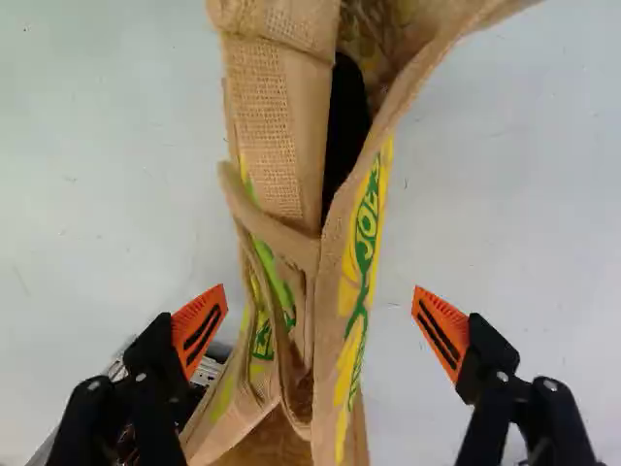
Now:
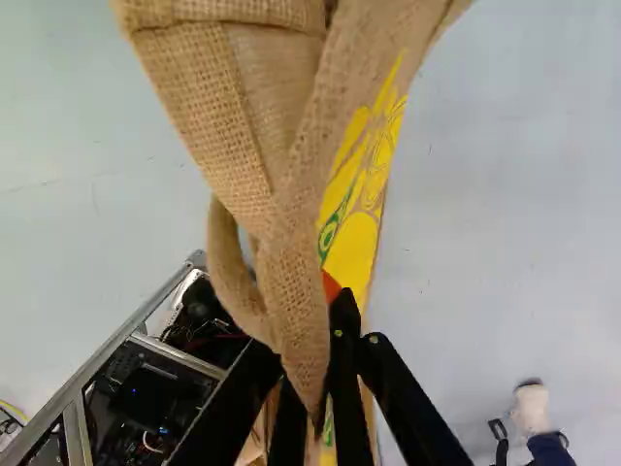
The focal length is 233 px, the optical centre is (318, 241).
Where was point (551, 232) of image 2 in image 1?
[582, 265]
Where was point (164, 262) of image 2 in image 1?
[112, 339]
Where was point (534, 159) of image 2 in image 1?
[552, 180]
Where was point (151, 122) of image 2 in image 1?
[53, 194]
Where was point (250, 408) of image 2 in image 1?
on the gripper
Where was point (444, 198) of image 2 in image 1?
[435, 241]
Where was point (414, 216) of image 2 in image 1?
[398, 266]
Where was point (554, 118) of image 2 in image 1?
[577, 124]
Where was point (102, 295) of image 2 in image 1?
[61, 373]
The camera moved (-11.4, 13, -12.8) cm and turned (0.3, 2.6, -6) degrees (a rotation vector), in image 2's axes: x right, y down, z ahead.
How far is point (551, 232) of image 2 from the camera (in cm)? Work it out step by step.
Match in image 1: (582, 265)
Lens distortion: too large to triangulate
Estimated depth ≈ 60.7 cm
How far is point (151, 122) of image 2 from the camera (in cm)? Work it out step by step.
Match in image 1: (53, 194)
Lens distortion: too large to triangulate
Estimated depth ≈ 51.3 cm
